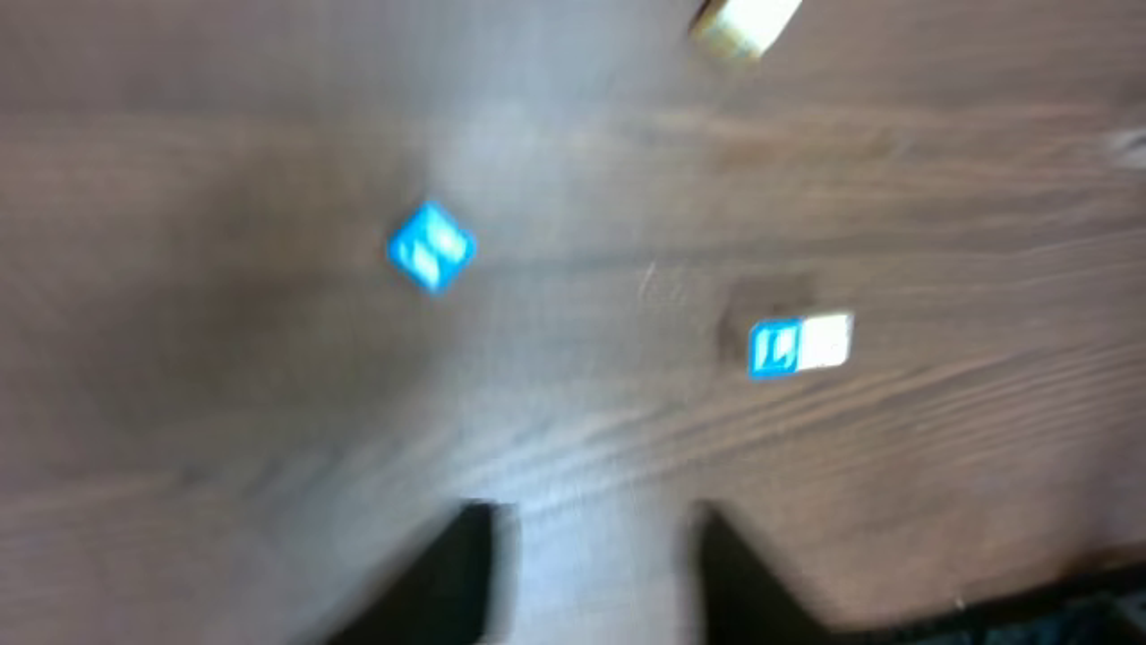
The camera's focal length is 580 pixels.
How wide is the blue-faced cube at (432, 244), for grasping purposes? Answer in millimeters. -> 31
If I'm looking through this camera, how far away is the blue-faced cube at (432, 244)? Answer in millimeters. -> 257
